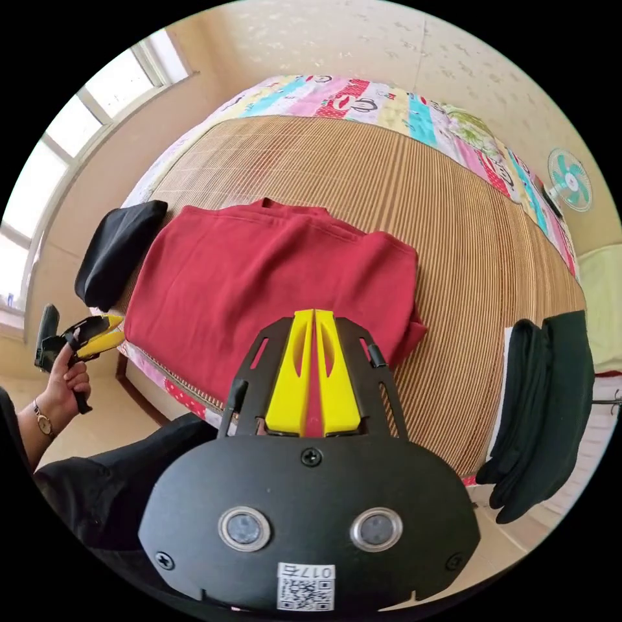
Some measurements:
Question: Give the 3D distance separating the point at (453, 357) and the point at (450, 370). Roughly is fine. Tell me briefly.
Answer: Estimated: 2 cm.

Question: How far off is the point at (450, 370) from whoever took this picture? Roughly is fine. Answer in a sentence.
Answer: Its depth is about 19 cm.

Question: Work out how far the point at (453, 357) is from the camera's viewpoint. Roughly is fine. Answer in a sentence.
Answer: The point at (453, 357) sits about 19 cm away.

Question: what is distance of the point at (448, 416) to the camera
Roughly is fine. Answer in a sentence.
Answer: I'd say 18 cm.

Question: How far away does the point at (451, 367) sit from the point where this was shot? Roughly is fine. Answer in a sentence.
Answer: It's about 19 cm away.

